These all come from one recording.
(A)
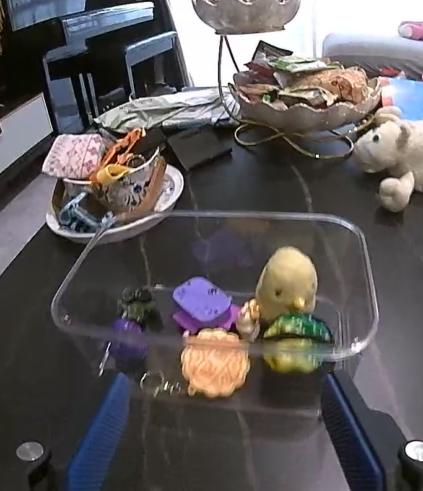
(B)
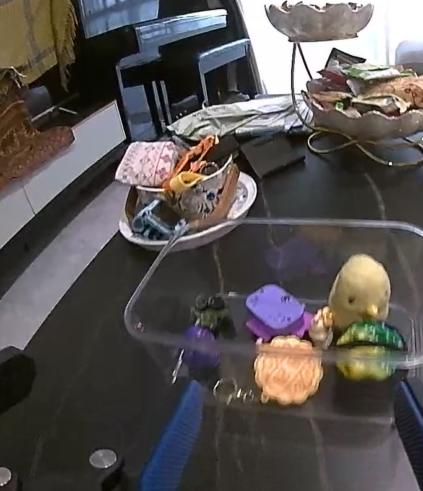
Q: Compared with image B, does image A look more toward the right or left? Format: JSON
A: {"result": "right"}
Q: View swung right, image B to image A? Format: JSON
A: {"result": "yes"}
